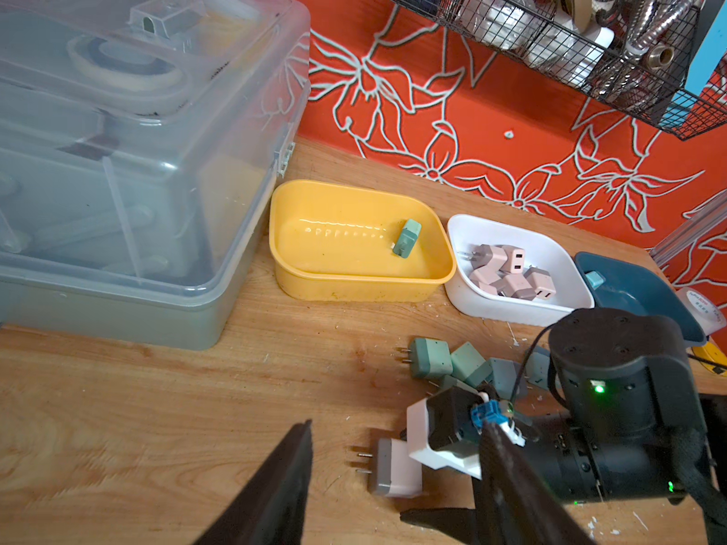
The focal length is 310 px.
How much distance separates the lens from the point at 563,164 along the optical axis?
2.093ft

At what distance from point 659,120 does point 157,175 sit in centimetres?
63.9

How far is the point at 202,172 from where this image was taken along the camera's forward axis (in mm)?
200

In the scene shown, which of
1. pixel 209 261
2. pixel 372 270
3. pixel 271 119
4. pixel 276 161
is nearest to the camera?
pixel 209 261

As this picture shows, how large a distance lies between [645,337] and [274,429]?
297 mm

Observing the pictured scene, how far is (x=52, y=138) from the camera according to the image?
0.17 metres

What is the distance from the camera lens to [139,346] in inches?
12.37

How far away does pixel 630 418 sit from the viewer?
6.23 inches

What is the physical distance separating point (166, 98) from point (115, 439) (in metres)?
0.25

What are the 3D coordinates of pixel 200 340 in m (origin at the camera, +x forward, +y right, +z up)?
(0.301, -0.149, -0.059)

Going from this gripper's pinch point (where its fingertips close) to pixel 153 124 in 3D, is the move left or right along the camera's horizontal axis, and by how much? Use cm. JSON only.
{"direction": "left", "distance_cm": 12.7}

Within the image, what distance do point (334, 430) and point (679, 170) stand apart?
2.914 ft

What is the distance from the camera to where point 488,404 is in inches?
7.99

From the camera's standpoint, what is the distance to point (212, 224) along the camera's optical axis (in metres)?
0.23

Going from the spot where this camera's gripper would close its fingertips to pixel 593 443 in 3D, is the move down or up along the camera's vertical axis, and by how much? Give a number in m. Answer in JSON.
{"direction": "down", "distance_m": 0.053}

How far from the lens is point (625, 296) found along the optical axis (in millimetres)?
592

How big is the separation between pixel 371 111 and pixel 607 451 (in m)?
0.60

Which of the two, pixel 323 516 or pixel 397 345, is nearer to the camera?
pixel 323 516

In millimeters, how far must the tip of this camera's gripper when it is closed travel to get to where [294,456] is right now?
30

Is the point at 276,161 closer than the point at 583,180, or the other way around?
the point at 276,161

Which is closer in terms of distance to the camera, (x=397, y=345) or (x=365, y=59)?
(x=397, y=345)

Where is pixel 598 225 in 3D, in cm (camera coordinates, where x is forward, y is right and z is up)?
(73.9, 61.5, 11.5)

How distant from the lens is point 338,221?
0.48 metres

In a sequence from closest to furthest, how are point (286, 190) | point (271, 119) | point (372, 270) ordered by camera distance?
point (271, 119) < point (286, 190) < point (372, 270)

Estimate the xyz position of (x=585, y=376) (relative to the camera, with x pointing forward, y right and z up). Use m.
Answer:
(0.162, 0.125, -0.055)

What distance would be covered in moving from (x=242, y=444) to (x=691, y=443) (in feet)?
1.03

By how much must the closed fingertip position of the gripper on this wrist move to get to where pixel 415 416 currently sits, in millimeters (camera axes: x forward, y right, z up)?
(150, 33, -60)
